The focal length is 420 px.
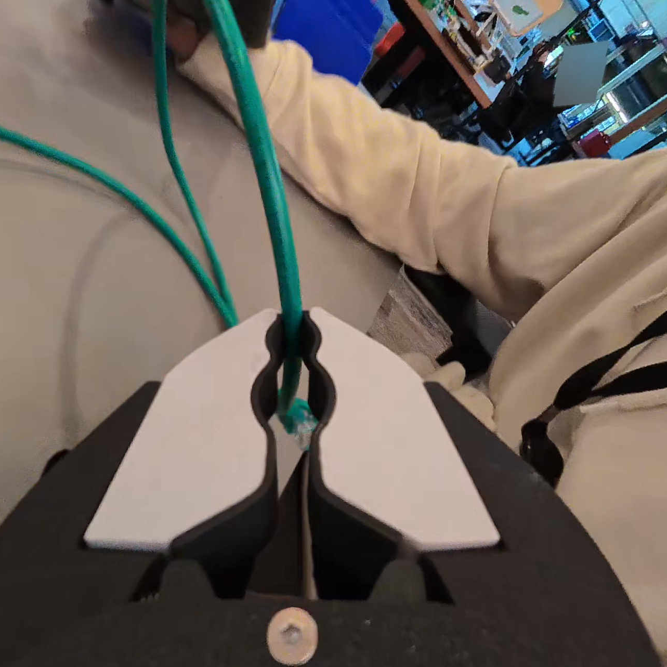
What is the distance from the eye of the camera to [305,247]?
368mm

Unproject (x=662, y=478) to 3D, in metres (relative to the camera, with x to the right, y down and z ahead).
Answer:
(0.183, 0.082, 0.251)

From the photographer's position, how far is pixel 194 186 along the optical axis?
0.303m

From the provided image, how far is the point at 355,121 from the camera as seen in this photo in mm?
406

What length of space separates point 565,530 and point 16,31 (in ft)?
1.222

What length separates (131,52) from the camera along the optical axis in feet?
1.072

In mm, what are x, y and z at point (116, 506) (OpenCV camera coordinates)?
(-35, 28, 64)

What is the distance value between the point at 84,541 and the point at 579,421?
0.335m

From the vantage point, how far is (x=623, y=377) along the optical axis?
299 millimetres

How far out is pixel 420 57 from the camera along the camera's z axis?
8.151 ft

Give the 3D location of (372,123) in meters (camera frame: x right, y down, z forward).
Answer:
(0.035, -0.202, 0.415)

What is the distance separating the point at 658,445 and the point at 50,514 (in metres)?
0.311

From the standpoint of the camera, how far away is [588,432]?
0.975 ft

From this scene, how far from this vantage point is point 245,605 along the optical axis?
5.0 centimetres

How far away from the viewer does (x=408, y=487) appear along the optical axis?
7.2cm
